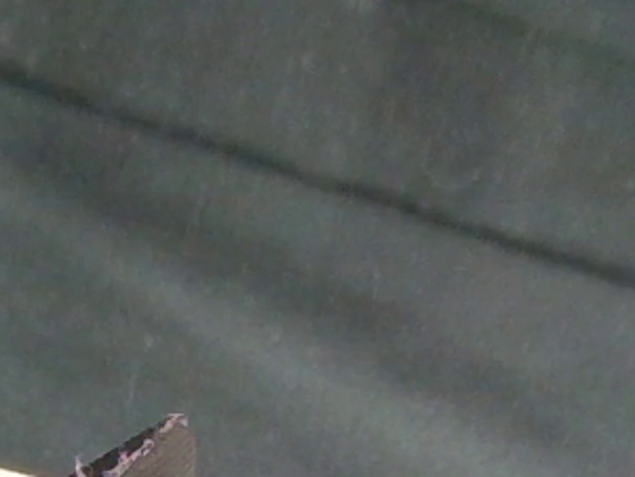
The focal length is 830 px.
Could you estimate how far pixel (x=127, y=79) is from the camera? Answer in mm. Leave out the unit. 194
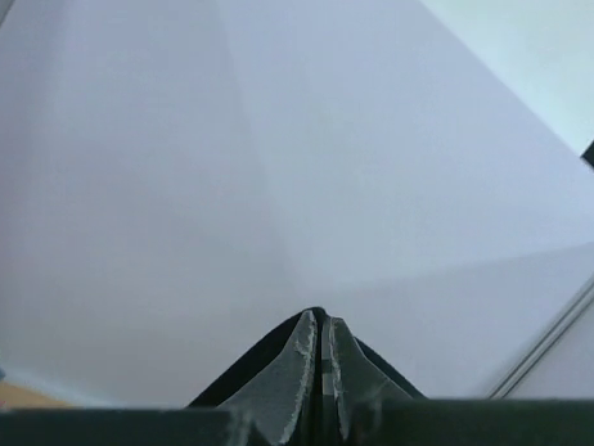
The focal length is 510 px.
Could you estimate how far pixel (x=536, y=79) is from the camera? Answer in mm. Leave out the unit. 1008
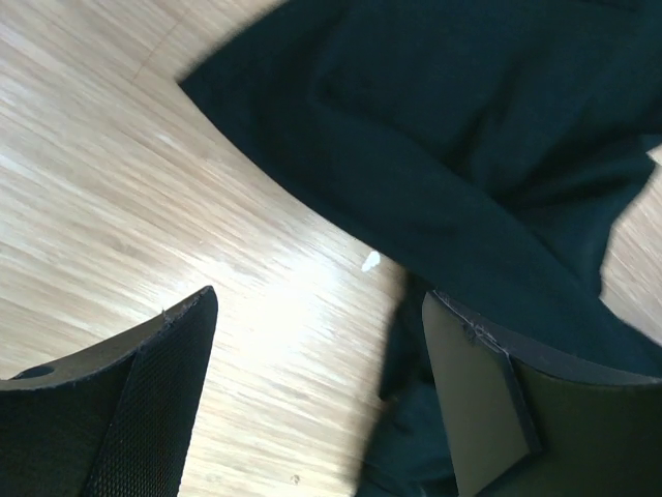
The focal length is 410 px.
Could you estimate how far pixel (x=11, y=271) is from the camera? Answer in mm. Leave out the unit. 208
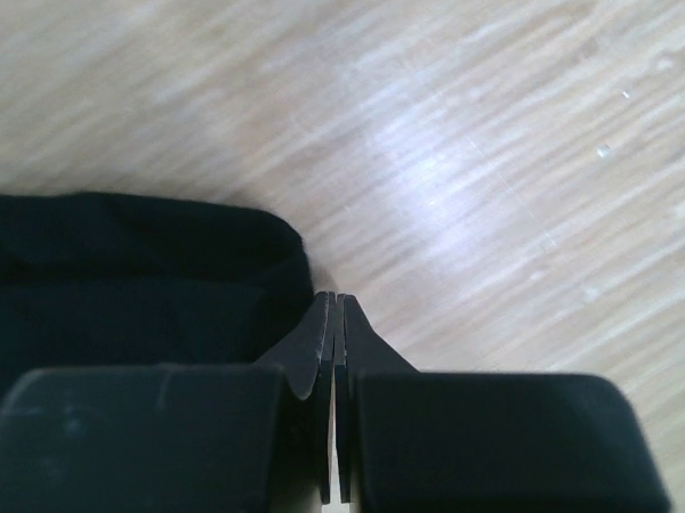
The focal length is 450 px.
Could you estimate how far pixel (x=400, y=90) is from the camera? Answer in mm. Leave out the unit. 143
